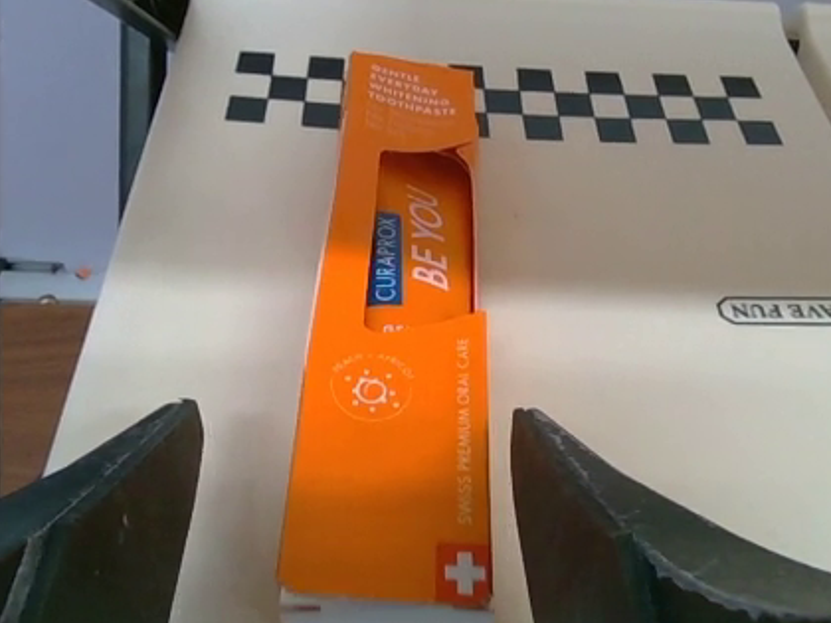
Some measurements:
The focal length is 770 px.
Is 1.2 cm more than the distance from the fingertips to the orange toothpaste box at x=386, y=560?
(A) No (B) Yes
A

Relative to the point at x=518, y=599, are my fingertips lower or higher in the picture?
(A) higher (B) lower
A

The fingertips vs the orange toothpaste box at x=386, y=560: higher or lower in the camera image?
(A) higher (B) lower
A

